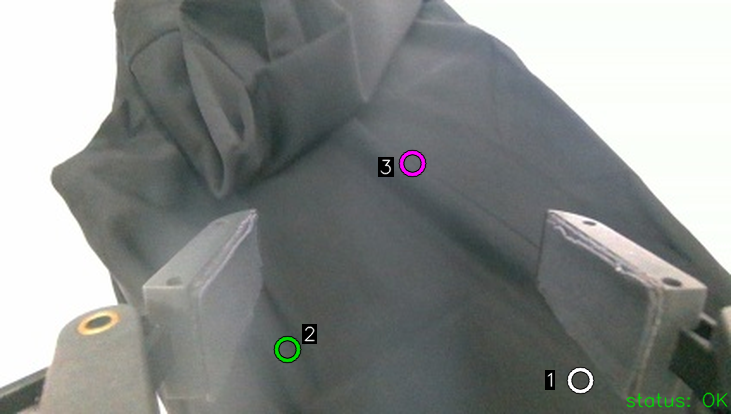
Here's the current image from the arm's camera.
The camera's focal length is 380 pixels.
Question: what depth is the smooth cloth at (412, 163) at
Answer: Approximately 166mm

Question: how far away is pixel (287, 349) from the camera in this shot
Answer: Approximately 138mm

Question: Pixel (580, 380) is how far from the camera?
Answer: Approximately 125mm

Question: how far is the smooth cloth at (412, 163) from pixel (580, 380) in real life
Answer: Approximately 102mm

